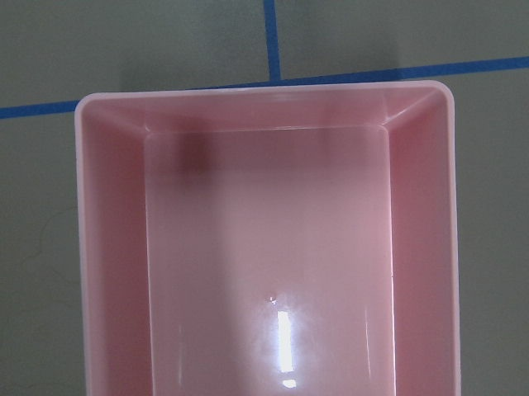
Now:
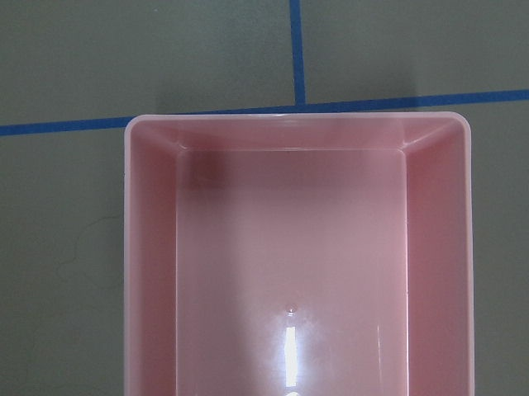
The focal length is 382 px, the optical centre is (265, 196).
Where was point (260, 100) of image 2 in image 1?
[232, 76]
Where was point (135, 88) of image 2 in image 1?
[98, 68]
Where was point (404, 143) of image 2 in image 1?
[386, 117]
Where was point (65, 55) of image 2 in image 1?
[21, 34]
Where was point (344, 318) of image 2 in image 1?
[327, 305]
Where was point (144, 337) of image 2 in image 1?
[111, 333]
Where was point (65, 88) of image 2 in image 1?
[23, 70]
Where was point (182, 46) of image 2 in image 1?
[146, 20]
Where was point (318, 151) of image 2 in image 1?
[296, 130]
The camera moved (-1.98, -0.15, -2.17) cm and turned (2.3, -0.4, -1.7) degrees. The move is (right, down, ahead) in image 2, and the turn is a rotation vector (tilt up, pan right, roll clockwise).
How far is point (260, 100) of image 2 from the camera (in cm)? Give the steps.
Match in image 1: (232, 76)
Lens distortion: small
Without the rotation = (232, 76) rotated by (-2.3, 0.4, 1.7) degrees = (238, 92)
Parallax in x = 238 - 260 = -22 px
Pixels from centre = 238 - 265 = -27 px
Depth = (focal length * move right - pixels from centre * move ahead) / parallax = (382 * (-1.98) - (-27) * (-2.17)) / (-22) = (-756.36 - 58.59) / (-22) = -814.95 / (-22) = 37.0 cm
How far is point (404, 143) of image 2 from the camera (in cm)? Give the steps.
Match in image 1: (386, 117)
Lens distortion: small
Without the rotation = (386, 117) rotated by (-2.3, 0.4, 1.7) degrees = (390, 136)
Parallax in x = 390 - 404 = -14 px
Pixels from centre = 390 - 265 = 125 px
Depth = (focal length * move right - pixels from centre * move ahead) / parallax = (382 * (-1.98) - 125 * (-2.17)) / (-14) = (-756.36 - (-271.25)) / (-14) = -485.11 / (-14) = 34.7 cm
